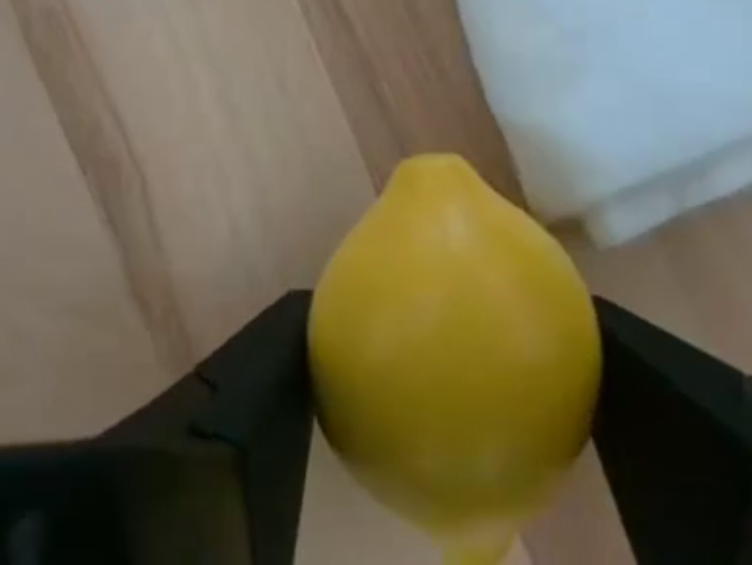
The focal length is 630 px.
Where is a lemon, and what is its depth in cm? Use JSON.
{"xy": [452, 332], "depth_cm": 8.0}
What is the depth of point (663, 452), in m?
0.080
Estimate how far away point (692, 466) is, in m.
0.074
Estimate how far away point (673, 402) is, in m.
0.077
